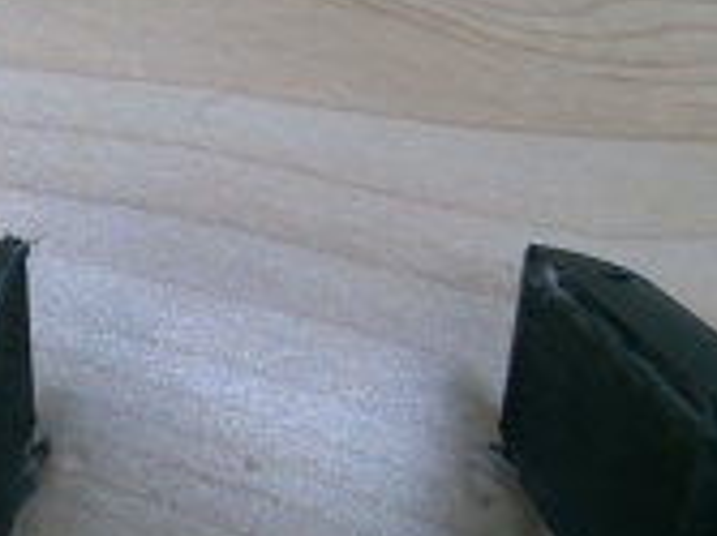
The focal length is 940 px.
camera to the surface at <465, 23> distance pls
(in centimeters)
14.6 cm
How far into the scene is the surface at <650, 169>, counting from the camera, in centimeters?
13.7 cm
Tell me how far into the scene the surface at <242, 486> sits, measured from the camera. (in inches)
4.1 in
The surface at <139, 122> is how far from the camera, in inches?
5.0 in
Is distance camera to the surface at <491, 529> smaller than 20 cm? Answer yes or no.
yes
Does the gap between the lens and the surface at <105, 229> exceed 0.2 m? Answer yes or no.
no
